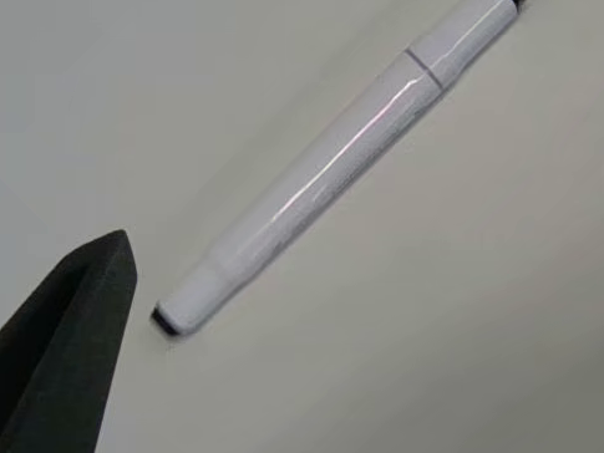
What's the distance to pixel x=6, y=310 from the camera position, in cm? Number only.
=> 29.4
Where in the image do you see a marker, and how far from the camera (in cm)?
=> x=341, y=148, 25.6 cm
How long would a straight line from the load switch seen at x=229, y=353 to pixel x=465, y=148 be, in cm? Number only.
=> No load switch in view.
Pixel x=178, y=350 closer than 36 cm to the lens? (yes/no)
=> Yes.
